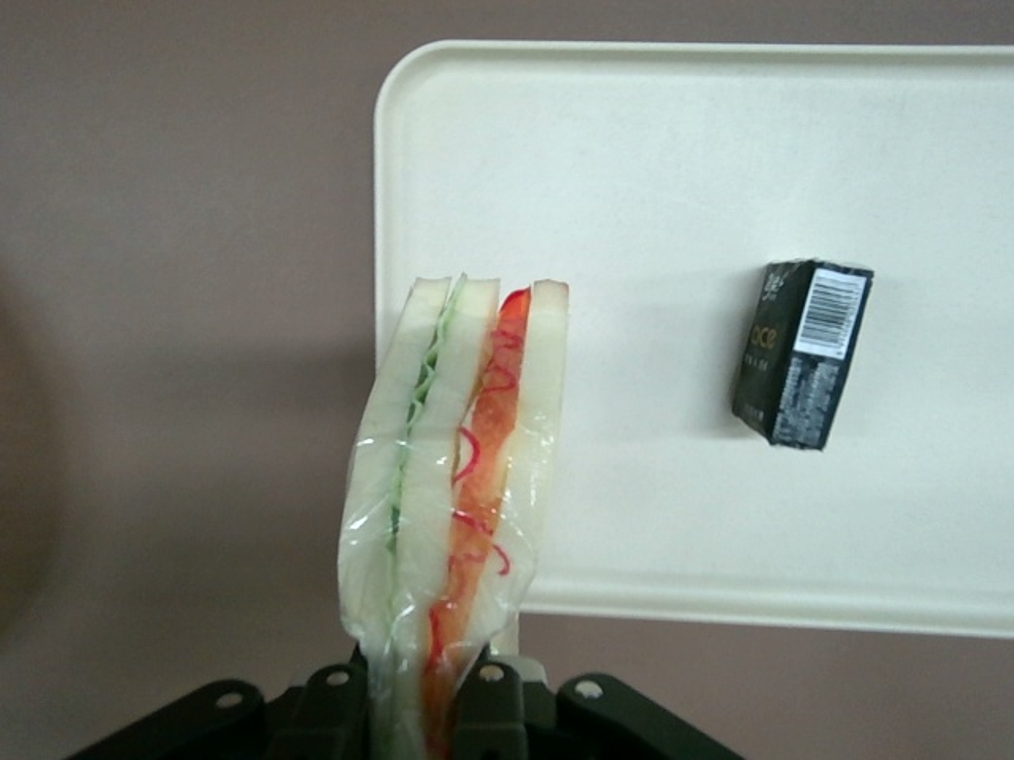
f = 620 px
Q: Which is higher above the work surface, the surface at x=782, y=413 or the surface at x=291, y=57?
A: It's the surface at x=782, y=413.
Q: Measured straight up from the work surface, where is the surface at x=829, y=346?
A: Its height is 5.8 cm.
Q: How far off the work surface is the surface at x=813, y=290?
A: It's 5.8 cm up.
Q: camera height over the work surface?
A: It's 30.2 cm up.
